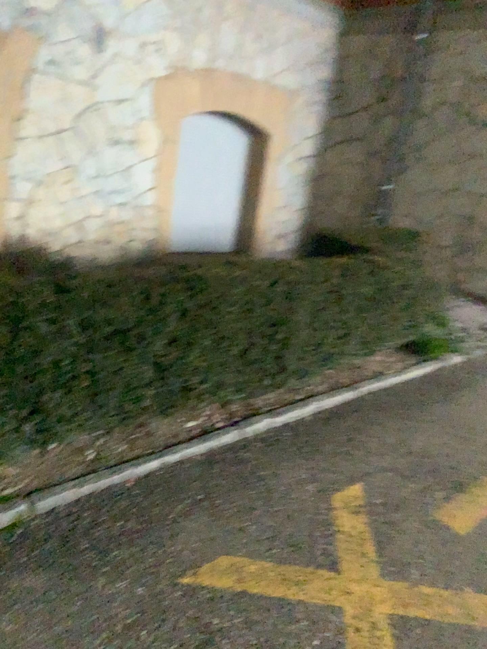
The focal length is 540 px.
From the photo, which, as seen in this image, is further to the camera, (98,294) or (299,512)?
(299,512)

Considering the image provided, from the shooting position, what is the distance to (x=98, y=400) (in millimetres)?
2109

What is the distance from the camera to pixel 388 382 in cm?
356

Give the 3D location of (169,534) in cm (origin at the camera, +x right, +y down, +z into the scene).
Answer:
(-27, 81, 199)

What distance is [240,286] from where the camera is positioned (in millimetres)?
2541

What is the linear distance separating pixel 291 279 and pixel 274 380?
53cm

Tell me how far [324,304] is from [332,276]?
0.54ft

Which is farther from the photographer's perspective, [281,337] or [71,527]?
[281,337]

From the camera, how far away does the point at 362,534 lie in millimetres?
2139

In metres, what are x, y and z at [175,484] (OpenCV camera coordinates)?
(-0.28, 0.70, 2.26)

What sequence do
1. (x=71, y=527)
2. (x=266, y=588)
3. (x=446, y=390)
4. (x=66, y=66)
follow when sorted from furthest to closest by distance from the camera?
(x=66, y=66), (x=446, y=390), (x=71, y=527), (x=266, y=588)

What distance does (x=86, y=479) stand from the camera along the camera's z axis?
85.9 inches

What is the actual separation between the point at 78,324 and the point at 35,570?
2.76 feet

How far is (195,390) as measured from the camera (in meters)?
2.43

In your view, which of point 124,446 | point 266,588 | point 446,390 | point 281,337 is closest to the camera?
point 266,588

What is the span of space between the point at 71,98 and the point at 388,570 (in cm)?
444

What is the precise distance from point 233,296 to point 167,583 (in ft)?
4.05

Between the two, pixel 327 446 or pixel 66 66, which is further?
pixel 66 66

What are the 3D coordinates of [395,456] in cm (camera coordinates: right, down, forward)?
(78, 71, 274)

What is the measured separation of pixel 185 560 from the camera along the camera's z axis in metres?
1.88

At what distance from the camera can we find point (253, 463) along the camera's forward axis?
8.17 feet

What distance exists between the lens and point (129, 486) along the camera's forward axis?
2.19 m

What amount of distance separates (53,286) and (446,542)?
6.08ft
